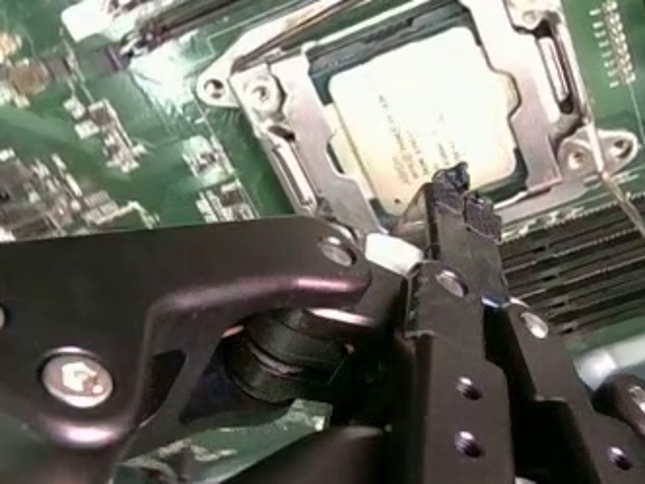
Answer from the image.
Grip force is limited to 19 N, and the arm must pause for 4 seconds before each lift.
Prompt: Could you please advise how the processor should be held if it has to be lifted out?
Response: Gently, by its edges only.

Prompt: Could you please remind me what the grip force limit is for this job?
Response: The grip force limit is 19 N.

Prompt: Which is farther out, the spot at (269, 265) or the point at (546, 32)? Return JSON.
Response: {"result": "point at (546, 32)"}

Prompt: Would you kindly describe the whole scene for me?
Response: A black mechanical gripper with visible screws reaches over a green circuit board. Beyond its fingertips, a silver-grey processor sits in a metal socket frame. Small electronic components are on the left of the board, and a row of dark parallel slots is on the right.

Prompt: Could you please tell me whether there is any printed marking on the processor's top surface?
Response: Yes, there is small printed text on it.

